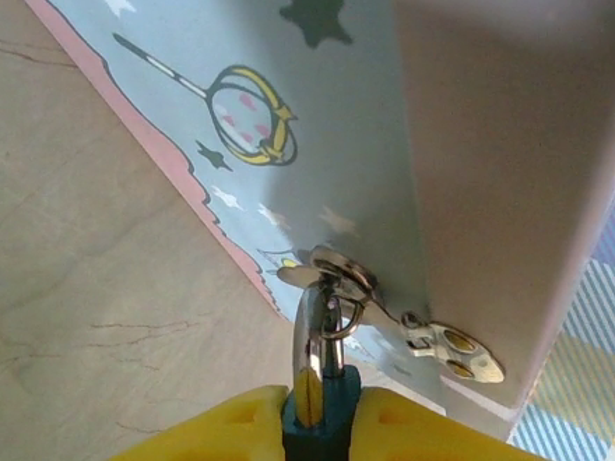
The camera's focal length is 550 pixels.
Question: So is point (397, 447) further from the camera than 100 mm, would you say?
Answer: No.

Question: Could you estimate how far point (112, 213) is from the camera? Tell me briefly.
Answer: The depth is 101 mm.

Question: From the camera, how far is point (38, 62)? Tell me briefly.
Answer: Maybe 78 mm.

Question: Tell me which of point (200, 97) and point (576, 453) sits nearer to the lens. Tell me briefly.
Answer: Point (200, 97) is in front.

